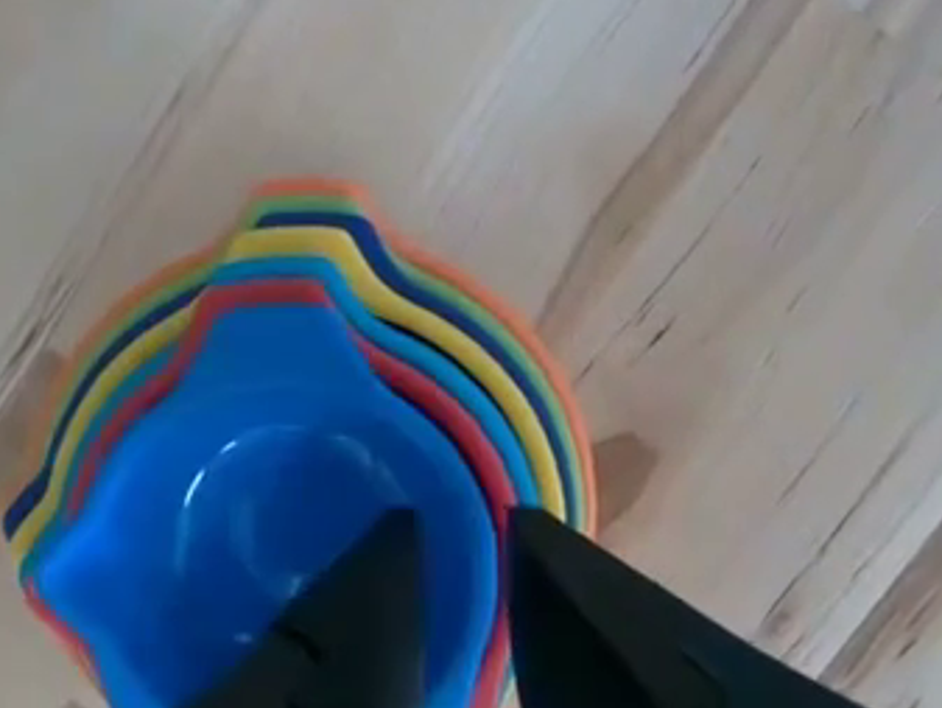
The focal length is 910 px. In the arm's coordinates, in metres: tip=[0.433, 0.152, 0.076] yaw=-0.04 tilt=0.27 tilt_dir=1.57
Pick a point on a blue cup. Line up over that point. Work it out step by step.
Blue cup: at (244, 513)
Where the gripper would land: (468, 530)
Offset right in the image ≈ -0.029 m
Offset up in the image ≈ 0.001 m
Image right, in the arm's axes = (cos(yaw), sin(yaw)) = (cos(-0.04), sin(-0.04)) = (0.999, -0.040)
Image up, in the arm's axes = (-sin(yaw), cos(yaw)) = (0.040, 0.999)
Move = offset right × image right + offset up × image up = -0.029 × (0.999, -0.040) + 0.001 × (0.040, 0.999) = (-0.029, 0.002) m
New position = tip + move = (0.433, 0.152) + (-0.029, 0.002) = (0.404, 0.154) m
Length of the move = √((-0.029)² + 0.002²) = 0.029 m
Lined up before the move (within 0.02 m)? 0.029 ≥ 0.02, so no
